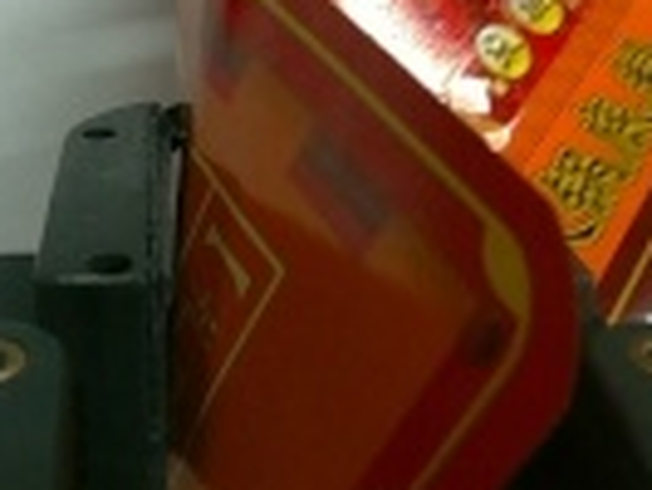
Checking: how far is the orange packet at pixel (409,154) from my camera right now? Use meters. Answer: 0.077 meters
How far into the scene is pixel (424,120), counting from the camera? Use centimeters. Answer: 7.7 centimeters
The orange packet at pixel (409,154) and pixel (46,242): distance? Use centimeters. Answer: 3.2 centimeters
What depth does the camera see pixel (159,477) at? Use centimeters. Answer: 8.1 centimeters
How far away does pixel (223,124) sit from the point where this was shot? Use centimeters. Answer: 9.1 centimeters
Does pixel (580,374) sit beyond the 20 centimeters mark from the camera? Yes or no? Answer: No
